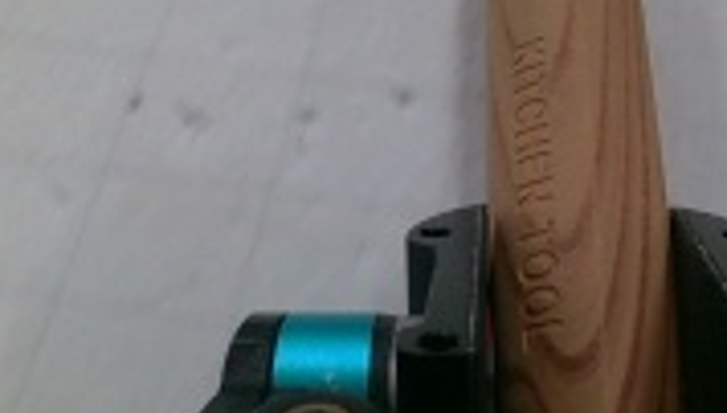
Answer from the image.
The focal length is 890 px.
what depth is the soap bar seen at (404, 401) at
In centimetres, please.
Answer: I can't find the soap bar in this picture.
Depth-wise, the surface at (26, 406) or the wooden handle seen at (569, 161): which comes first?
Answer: The wooden handle seen at (569, 161) is nearer the lens.
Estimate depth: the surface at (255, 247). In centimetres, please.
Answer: Roughly 12.3 centimetres from the viewpoint.
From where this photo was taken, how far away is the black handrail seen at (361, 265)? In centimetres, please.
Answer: There isn't a black handrail in this view.
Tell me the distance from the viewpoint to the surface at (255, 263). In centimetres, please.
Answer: Around 12.1 centimetres.
